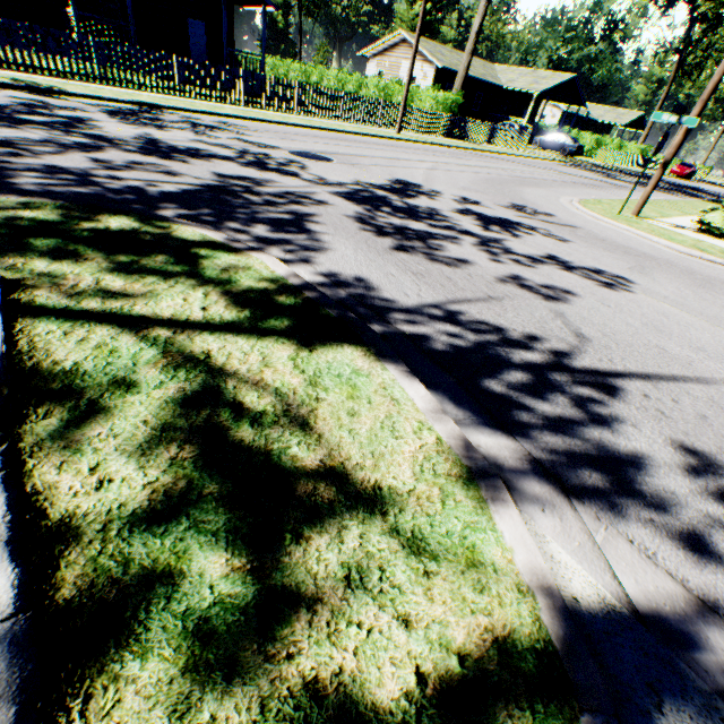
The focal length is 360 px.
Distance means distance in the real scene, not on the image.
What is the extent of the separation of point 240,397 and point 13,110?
938cm

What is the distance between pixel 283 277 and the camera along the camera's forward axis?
320 cm

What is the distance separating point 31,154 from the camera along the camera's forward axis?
496cm

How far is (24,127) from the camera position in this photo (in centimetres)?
610

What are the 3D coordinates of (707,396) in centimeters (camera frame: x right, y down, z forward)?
(293, 29, 307)

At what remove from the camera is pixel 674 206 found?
1456cm

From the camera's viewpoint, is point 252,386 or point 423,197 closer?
point 252,386

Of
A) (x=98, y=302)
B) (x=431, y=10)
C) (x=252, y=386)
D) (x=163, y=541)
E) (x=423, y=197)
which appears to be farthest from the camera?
(x=431, y=10)

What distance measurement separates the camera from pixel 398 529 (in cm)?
153

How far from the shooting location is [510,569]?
148 centimetres

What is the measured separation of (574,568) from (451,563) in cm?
62

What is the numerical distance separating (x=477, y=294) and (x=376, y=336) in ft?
5.93

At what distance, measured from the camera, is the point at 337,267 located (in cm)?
382

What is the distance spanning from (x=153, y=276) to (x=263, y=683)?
107 inches

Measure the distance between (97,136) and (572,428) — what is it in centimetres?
868

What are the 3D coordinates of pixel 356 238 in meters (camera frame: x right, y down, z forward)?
(-0.07, -1.59, 4.65)

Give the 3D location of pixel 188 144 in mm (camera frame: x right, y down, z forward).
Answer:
(-3553, -4455, 7406)

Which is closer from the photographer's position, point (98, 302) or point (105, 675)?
point (105, 675)

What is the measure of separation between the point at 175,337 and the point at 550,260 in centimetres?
533

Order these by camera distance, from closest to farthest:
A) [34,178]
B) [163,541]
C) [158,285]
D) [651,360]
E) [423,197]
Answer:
[163,541], [158,285], [651,360], [34,178], [423,197]

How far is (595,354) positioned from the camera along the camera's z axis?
130 inches

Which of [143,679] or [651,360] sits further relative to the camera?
[651,360]

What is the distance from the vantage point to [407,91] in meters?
16.8
